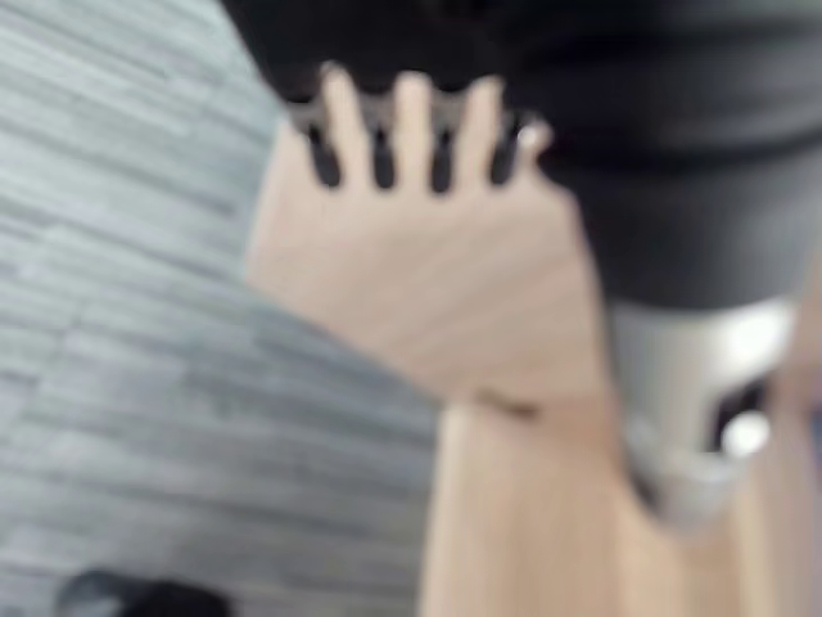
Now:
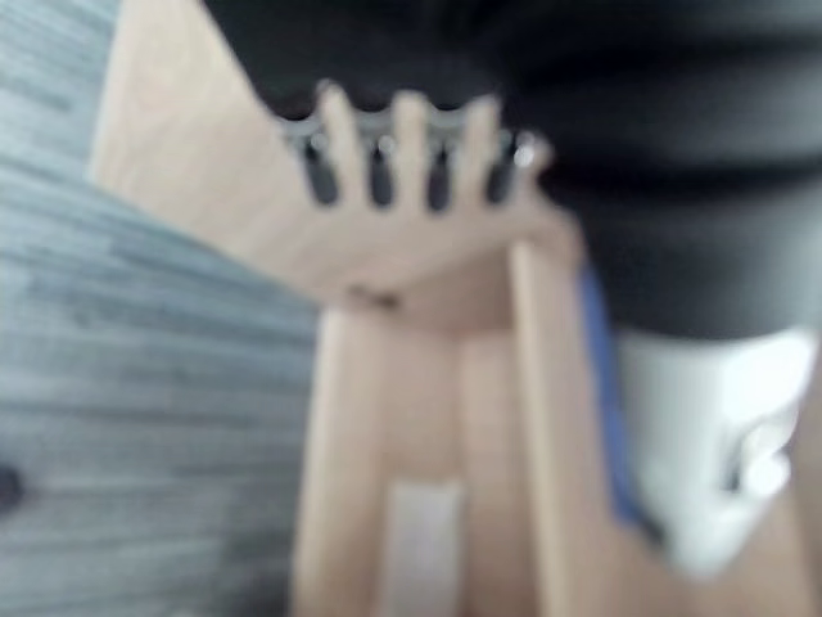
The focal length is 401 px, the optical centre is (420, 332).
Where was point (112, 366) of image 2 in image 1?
[244, 460]
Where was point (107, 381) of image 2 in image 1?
[238, 475]
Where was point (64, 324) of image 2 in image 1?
[208, 415]
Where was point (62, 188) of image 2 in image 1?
[221, 285]
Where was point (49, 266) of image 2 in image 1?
[202, 358]
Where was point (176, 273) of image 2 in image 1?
[308, 363]
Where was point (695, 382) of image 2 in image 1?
moved
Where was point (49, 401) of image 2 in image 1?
[186, 494]
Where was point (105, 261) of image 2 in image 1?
[248, 353]
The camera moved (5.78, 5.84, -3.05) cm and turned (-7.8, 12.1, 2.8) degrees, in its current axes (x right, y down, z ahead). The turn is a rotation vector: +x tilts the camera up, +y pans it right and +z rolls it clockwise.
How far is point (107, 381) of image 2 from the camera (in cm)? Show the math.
Match in image 1: (238, 475)
Lens distortion: small
With the camera's turn undone = (238, 475) rotated by (7.8, -12.1, -2.8) degrees = (141, 441)
Disparity in y = 441 - 381 = 60 px
Pixels from centre = 441 - 332 = 109 px
Depth = (focal length · move down - pixels from centre · move ahead) / disparity = (401 · 5.84 - 109 · (-3.05)) / 60 = (2341.84 - (-332.45)) / 60 = 2674.29 / 60 = 44.6 cm
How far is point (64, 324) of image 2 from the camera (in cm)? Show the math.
Match in image 1: (208, 415)
Lens distortion: small
With the camera's turn undone = (208, 415) rotated by (7.8, -12.1, -2.8) degrees = (95, 381)
Disparity in y = 381 - 324 = 57 px
Pixels from centre = 381 - 332 = 49 px
Depth = (focal length · move down - pixels from centre · move ahead) / disparity = (401 · 5.84 - 49 · (-3.05)) / 57 = (2341.84 - (-149.45)) / 57 = 2491.29 / 57 = 43.7 cm
